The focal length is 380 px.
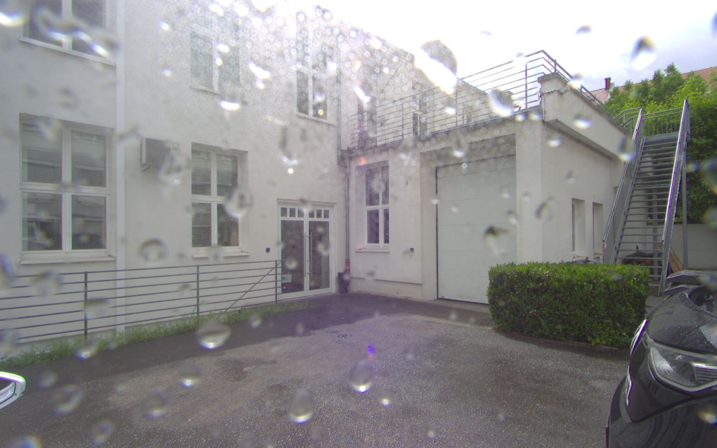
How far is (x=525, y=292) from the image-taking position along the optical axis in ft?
18.6

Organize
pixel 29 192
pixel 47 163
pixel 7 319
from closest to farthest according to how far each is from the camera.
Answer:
pixel 7 319, pixel 29 192, pixel 47 163

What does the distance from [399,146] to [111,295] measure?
717 centimetres

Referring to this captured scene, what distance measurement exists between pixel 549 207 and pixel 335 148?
6.16 metres

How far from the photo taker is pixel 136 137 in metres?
7.68

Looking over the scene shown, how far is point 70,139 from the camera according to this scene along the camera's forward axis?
23.8 ft

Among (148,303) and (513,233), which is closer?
(148,303)

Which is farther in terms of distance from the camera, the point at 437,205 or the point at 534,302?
the point at 437,205

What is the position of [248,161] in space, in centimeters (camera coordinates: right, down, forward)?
(-269, -148, 941)

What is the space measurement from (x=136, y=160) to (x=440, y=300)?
757 centimetres

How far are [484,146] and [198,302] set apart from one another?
7329 millimetres

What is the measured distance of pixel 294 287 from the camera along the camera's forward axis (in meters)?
12.6

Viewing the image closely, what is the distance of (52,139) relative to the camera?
7.27 metres

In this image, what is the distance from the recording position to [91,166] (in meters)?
9.13

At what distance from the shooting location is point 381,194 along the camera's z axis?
12.8 metres

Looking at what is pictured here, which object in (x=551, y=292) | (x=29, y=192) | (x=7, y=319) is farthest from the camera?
(x=29, y=192)

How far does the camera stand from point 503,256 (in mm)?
8759

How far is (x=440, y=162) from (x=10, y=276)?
8.98m

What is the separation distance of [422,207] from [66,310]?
301 inches

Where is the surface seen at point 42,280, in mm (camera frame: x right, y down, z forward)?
(-5419, 940, 6578)

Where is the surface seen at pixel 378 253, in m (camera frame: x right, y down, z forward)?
(0.57, 0.79, 10.59)

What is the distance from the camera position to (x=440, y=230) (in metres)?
10.0

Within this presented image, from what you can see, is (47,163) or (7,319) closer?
(7,319)
